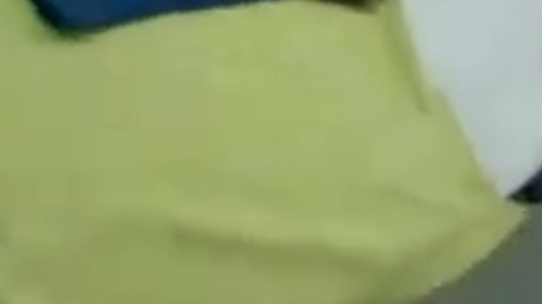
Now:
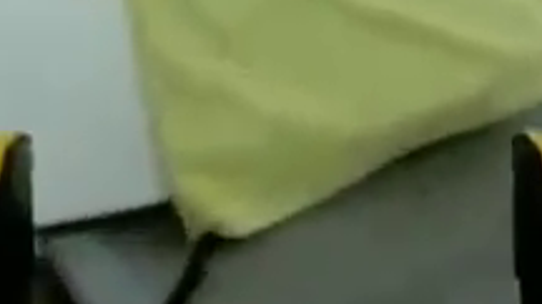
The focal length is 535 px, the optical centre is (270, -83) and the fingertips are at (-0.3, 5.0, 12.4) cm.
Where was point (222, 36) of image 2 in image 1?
[31, 272]
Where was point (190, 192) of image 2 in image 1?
out of view
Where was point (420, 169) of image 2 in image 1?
out of view
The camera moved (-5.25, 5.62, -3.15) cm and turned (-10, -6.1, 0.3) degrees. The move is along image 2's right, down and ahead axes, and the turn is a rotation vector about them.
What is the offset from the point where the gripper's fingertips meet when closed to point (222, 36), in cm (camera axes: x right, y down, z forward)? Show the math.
Same point in image 1: (31, 272)
Lens distortion: too large to triangulate
Depth by eye ≈ 21.6 cm
Right of the camera = (x - centre x) × depth / focal length = (222 - 270) × 21.6 / 535 = -1.9 cm
Down from the camera = (y - centre y) × depth / focal length = (36 - (-83)) × 21.6 / 535 = 4.8 cm
From the fingertips = (right, down, depth) - fingertips = (-1.9, 4.8, 21.6) - (-0.3, 5.0, 12.4) = (-1.6, -0.2, 9.2) cm
If I closed now, would that point be between the fingertips? no
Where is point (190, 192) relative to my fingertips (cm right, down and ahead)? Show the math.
Same point in image 1: out of view, so can't triangulate
Depth by eye ≈ 17.3 cm
Right of the camera ≈ -2.9 cm
Down from the camera ≈ 9.9 cm
From the fingertips = (right, down, depth) - fingertips = (-2.9, 9.9, 17.3) - (-0.3, 5.0, 12.4) = (-2.6, 4.9, 4.9) cm
If I closed now, would that point be between the fingertips? no
